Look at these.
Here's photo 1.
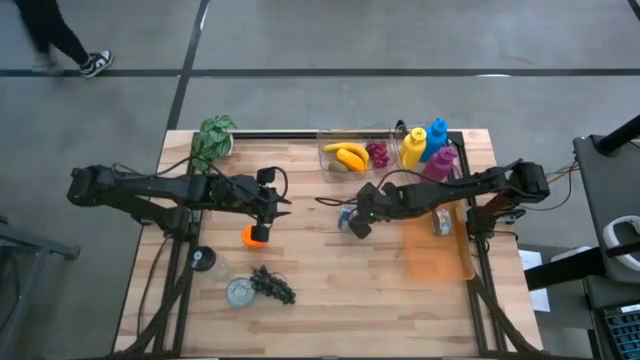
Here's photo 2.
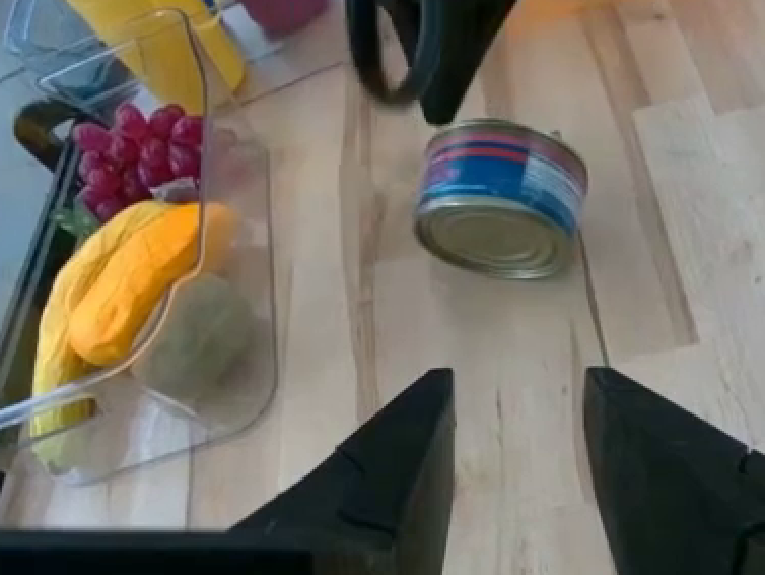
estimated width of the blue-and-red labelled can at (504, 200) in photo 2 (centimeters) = 7.6
